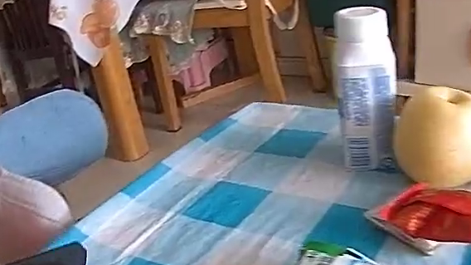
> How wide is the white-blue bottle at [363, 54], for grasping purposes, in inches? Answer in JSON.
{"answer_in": 1.9}
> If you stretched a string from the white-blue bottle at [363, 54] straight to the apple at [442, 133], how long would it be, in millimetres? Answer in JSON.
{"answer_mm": 87}
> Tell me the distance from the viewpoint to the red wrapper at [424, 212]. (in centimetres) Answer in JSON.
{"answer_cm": 33.3}
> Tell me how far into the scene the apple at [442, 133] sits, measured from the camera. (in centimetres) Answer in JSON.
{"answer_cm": 36.8}
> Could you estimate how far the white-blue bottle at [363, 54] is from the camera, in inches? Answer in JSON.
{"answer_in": 15.1}
